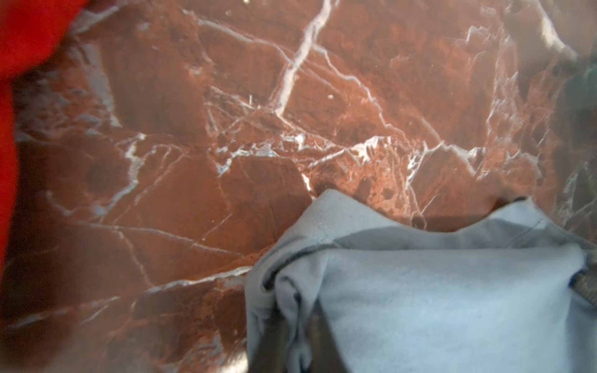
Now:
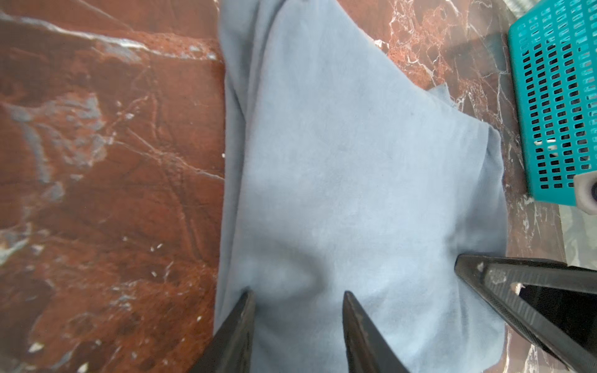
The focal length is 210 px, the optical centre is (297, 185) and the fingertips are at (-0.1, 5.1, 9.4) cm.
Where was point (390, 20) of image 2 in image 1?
[487, 116]
